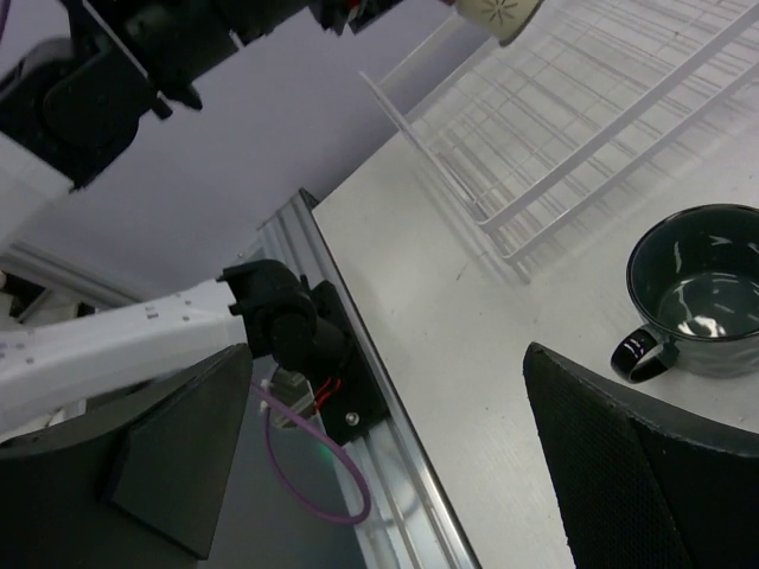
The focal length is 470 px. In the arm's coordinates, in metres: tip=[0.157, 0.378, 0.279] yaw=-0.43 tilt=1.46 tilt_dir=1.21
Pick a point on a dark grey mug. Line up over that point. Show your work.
Dark grey mug: at (694, 266)
Going straight down, the gripper lands at: (586, 478)
Error right in the picture ≈ 0.111 m
Error up in the picture ≈ 0.128 m
Picture right, in the arm's axes = (cos(yaw), sin(yaw)) = (cos(-0.43), sin(-0.43)) = (0.909, -0.417)
Picture up, in the arm's axes = (-sin(yaw), cos(yaw)) = (0.417, 0.909)
Move = error right * picture right + error up * picture up = 0.111 * (0.909, -0.417) + 0.128 * (0.417, 0.909) = (0.154, 0.070) m
New position = tip + move = (0.157, 0.378) + (0.154, 0.070) = (0.311, 0.448) m
Distance to move = sqrt(0.154^2 + 0.070^2) = 0.169 m
Lined up already (within 0.02 m)? 0.169 >= 0.02, so no
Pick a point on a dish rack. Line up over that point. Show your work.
Dish rack: at (614, 94)
Going straight down, the gripper lands at: (586, 478)
Error right in the picture ≈ 0.108 m
Error up in the picture ≈ 0.351 m
Picture right, in the arm's axes = (cos(yaw), sin(yaw)) = (cos(-0.43), sin(-0.43)) = (0.909, -0.417)
Picture up, in the arm's axes = (-sin(yaw), cos(yaw)) = (0.417, 0.909)
Move = error right * picture right + error up * picture up = 0.108 * (0.909, -0.417) + 0.351 * (0.417, 0.909) = (0.245, 0.274) m
New position = tip + move = (0.157, 0.378) + (0.245, 0.274) = (0.402, 0.652) m
Distance to move = sqrt(0.245^2 + 0.274^2) = 0.368 m
Lined up already (within 0.02 m)? 0.368 >= 0.02, so no
